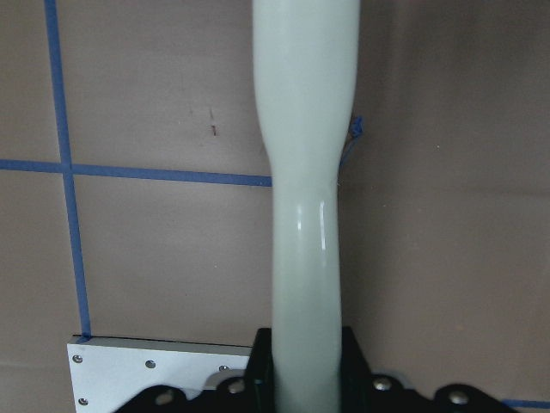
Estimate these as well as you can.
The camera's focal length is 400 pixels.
From this vantage point, how far off is the spot at <486, 132>?
about 0.358m
closest to cam between the spot at <492, 21> and the spot at <488, 339>?
the spot at <492, 21>
If I drew a straight line from the spot at <492, 21> to the spot at <488, 339>, how long would it be?
about 0.316m
Please compare the spot at <48, 52> and the spot at <314, 261> and say which is nearer to the camera.
the spot at <314, 261>
What's the range from the camera to the spot at <84, 399>?
about 0.458m
Depth to the spot at <136, 208>, please.
about 0.390m
